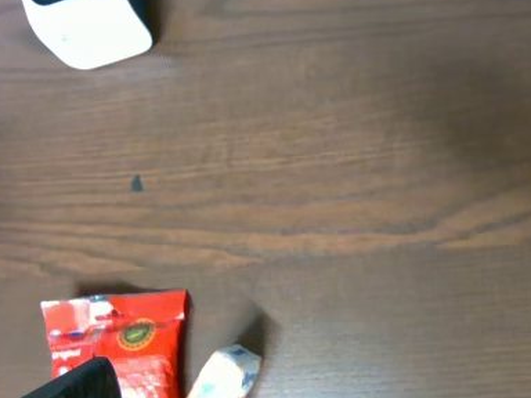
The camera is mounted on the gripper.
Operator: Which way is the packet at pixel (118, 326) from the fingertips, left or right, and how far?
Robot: Left by 168 millimeters
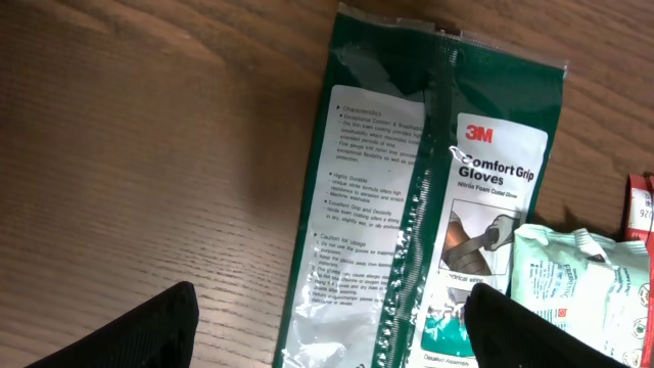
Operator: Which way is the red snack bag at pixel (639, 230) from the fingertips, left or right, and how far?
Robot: Right by 192 millimeters
